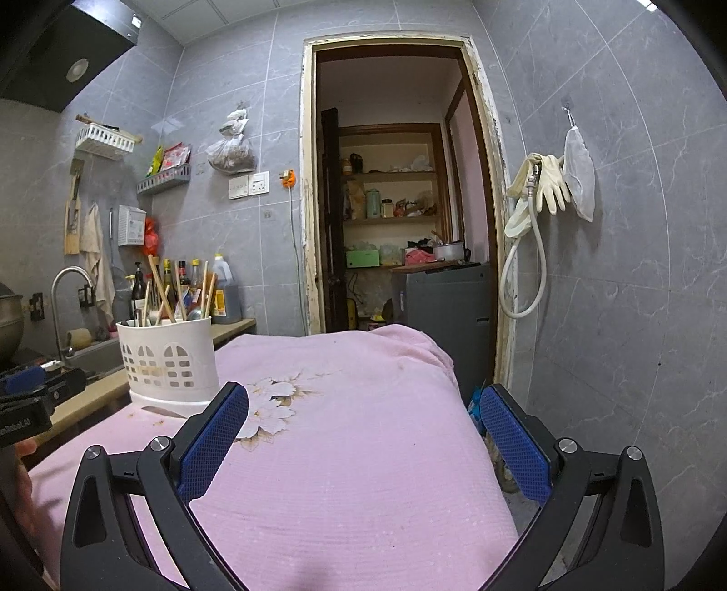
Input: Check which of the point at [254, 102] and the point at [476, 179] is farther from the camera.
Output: the point at [476, 179]
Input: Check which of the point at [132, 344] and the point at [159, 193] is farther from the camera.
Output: the point at [159, 193]
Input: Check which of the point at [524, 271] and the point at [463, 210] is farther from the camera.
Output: the point at [463, 210]
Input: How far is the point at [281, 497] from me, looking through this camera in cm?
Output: approximately 18.2 cm
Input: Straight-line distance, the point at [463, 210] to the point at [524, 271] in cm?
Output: approximately 112.9 cm
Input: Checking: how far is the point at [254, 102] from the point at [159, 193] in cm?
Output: approximately 58.2 cm
